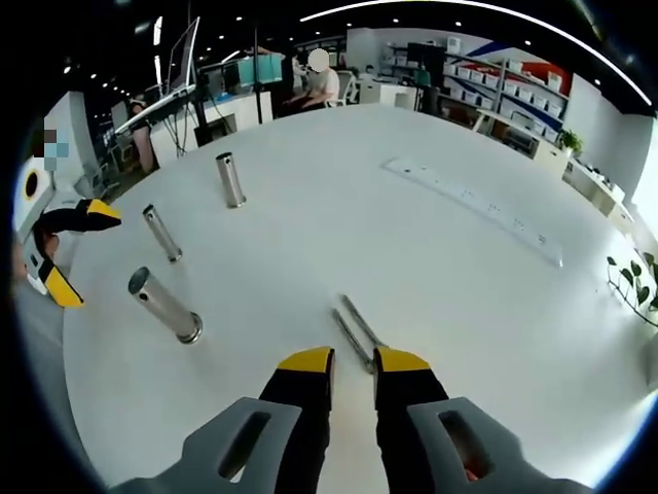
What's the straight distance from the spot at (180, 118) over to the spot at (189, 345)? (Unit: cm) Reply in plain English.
The distance separating the spot at (180, 118) and the spot at (189, 345) is roughly 196.3 cm.
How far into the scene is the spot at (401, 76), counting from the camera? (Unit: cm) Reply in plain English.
From where the picture was taken, the spot at (401, 76) is about 362.5 cm away.
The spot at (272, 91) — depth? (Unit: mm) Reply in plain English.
In this image, the depth of the spot at (272, 91) is roughly 1817 mm.
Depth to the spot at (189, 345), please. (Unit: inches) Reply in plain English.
The camera sees the spot at (189, 345) at a depth of 4.8 in.
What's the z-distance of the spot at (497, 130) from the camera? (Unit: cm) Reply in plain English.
Along the camera's viewing axis, the spot at (497, 130) is 290.1 cm out.
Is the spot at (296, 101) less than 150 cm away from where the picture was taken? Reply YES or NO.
NO
